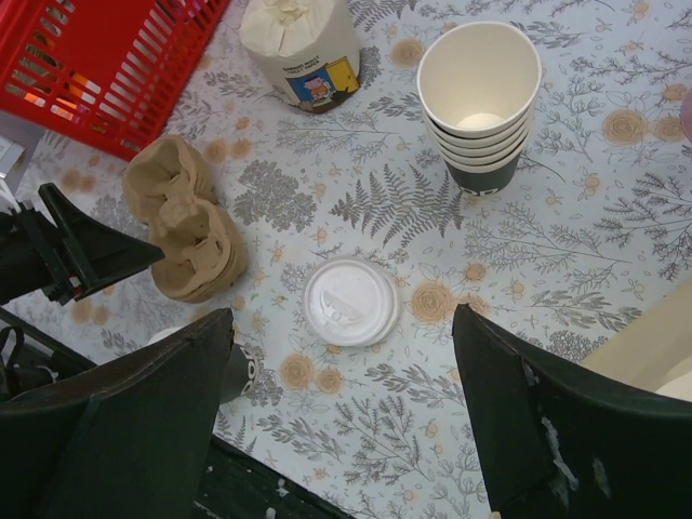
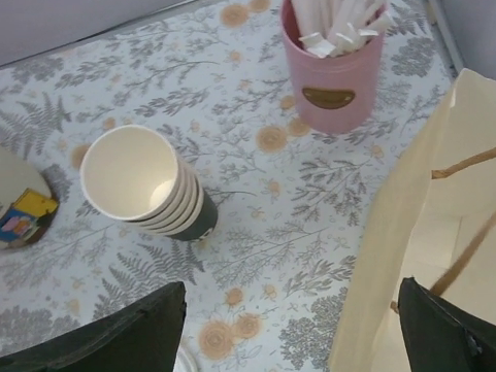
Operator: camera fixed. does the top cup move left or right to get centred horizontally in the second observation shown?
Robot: right
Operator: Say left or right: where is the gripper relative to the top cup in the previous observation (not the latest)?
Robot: left
